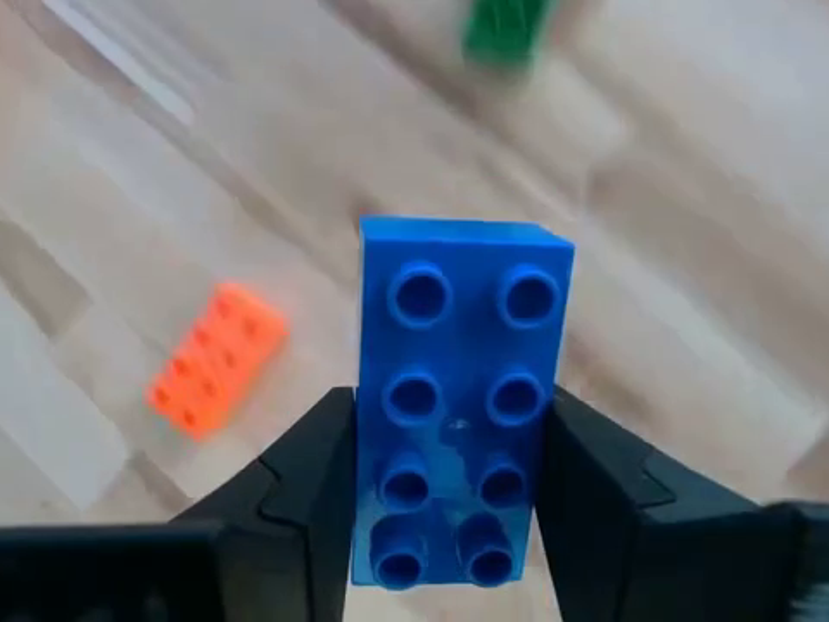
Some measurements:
[request] What is the true length of the orange block seen at (237, 336), not its size in pixels in centimetres? A rough figure will do. Reply in plain English.
[reply] The longest measurement of the orange block seen at (237, 336) is around 7 centimetres.
[request] Measure the width of the orange block seen at (237, 336) from the image. I need it in centimetres. A rough figure will do. Reply in plain English.
[reply] The width of the orange block seen at (237, 336) is 4 centimetres.
[request] Does the green block seen at (505, 28) or the blue block seen at (463, 277) sit farther from the camera? Reply in plain English.
[reply] Of the green block seen at (505, 28) and the blue block seen at (463, 277), the one sitting further away is the green block.
[request] What's the camera depth reading for the orange block seen at (237, 336) in centimetres? A rough figure will do. Reply in plain English.
[reply] The orange block seen at (237, 336) sits 25 centimetres from the camera.
